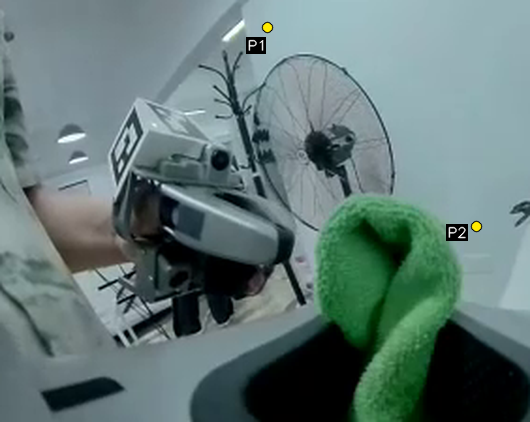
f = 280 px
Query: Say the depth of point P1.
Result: around 166.4 cm
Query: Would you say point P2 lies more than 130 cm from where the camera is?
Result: no
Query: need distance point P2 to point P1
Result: around 170.5 cm
